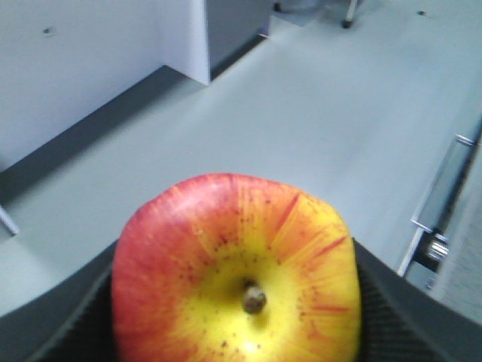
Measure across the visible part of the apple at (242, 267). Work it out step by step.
Actual span: about 6.0 cm
Edge pixels: (113, 267), (355, 267)
Span in pixels = 355 - 113 = 242 px
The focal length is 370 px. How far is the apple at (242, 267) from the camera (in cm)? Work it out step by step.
Depth = focal length * actual span / span in pixels = 370 * 6.0 / 242 = 9.2 cm
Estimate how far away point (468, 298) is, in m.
0.427
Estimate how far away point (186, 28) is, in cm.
181.4
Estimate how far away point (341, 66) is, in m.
2.152
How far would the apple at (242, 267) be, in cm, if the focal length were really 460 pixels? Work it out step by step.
Depth = focal length * actual span / span in pixels = 460 * 6.0 / 242 = 11.4 cm
